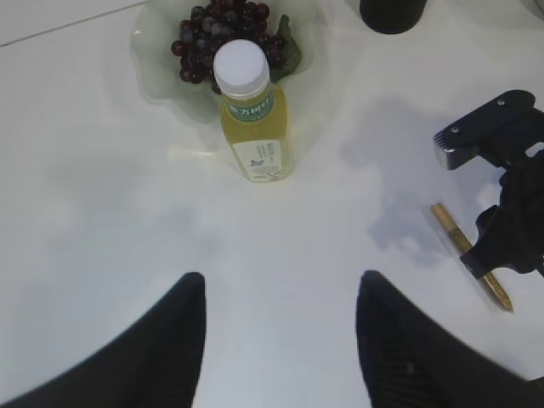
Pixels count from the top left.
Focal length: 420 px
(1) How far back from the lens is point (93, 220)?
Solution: around 49.8 cm
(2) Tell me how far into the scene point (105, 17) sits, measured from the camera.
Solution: around 57.8 cm
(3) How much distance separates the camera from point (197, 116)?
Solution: around 46.6 cm
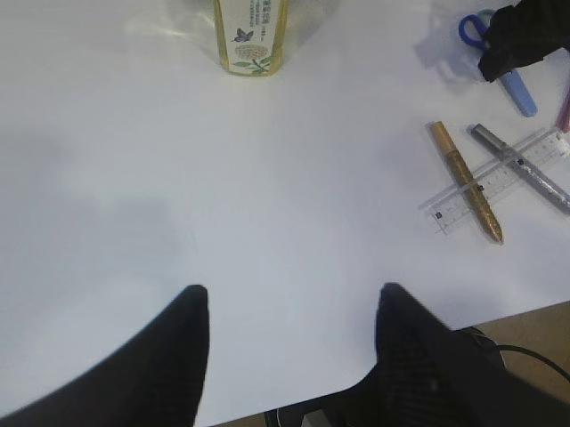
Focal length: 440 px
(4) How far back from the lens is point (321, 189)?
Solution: around 41.2 cm
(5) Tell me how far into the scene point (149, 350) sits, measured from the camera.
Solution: around 8.4 cm
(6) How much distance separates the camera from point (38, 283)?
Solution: around 37.3 cm
